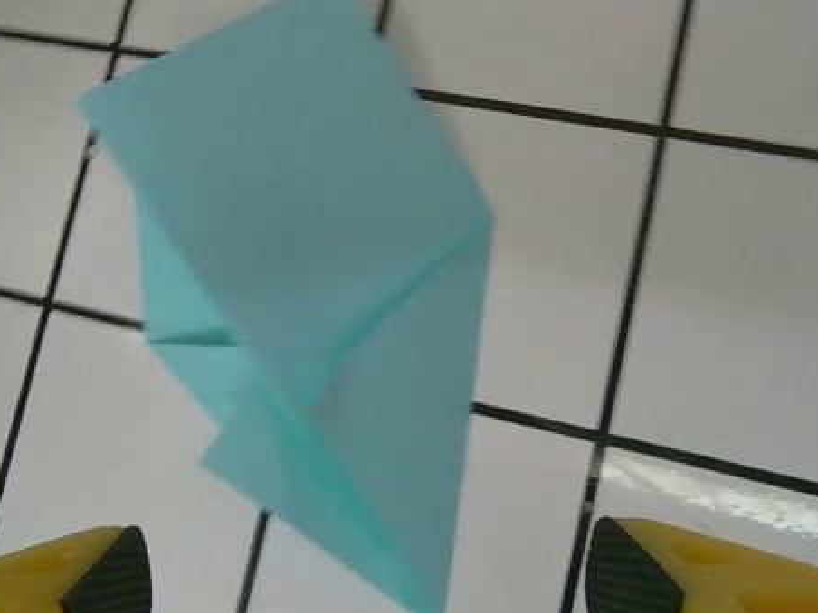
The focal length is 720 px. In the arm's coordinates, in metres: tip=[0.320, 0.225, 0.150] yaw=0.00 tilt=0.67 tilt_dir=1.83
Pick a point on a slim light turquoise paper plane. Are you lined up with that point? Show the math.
Slim light turquoise paper plane: at (313, 216)
Going straight down, the gripper lands at: (453, 480)
Error right in the image ≈ -0.037 m
Error up in the image ≈ 0.081 m
Image right, in the arm's axes = (cos(yaw), sin(yaw)) = (cos(0.00), sin(0.00)) = (1.000, 0.000)
Image up, in the arm's axes = (-sin(yaw), cos(yaw)) = (0.000, 1.000)
Move = error right * image right + error up * image up = -0.037 * (1.000, 0.000) + 0.081 * (0.000, 1.000) = (-0.037, 0.081) m
New position = tip + move = (0.320, 0.225) + (-0.037, 0.081) = (0.283, 0.306) m
Length of the move = sqrt((-0.037)^2 + 0.081^2) = 0.089 m
Lined up (within 0.02 m)? 0.089 >= 0.02, so no
